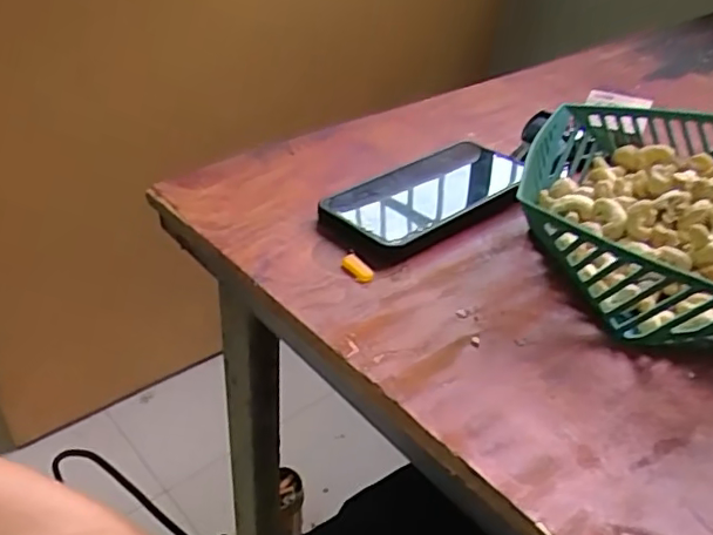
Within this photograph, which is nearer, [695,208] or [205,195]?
[695,208]

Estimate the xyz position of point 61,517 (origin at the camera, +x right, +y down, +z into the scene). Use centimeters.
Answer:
(-14.3, 12.1, 32.3)

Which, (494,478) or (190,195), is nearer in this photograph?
(494,478)

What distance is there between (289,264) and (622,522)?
23.0 cm

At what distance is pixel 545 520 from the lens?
274 mm

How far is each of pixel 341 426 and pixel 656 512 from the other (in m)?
0.670

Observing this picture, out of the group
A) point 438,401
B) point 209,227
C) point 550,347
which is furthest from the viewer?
point 209,227

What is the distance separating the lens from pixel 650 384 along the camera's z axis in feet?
1.115

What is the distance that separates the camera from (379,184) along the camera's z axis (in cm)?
47.1

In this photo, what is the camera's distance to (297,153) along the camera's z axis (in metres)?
0.521

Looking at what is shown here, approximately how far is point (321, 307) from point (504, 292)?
0.358ft

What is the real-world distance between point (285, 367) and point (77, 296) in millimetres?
312

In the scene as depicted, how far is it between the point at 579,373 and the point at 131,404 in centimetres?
79.5

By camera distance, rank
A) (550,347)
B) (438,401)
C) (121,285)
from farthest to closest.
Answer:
(121,285) > (550,347) > (438,401)

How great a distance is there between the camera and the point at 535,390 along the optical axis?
33.2 centimetres

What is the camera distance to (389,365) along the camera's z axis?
1.133 ft

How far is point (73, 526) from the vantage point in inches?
12.74

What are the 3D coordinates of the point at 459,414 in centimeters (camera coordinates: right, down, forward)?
(4.9, 7.0, 31.9)

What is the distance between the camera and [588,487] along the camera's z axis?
0.289 metres

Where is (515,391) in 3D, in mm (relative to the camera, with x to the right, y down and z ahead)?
(79, 61, 330)

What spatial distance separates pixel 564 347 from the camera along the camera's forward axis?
14.16 inches

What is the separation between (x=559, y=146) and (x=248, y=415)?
0.343 meters
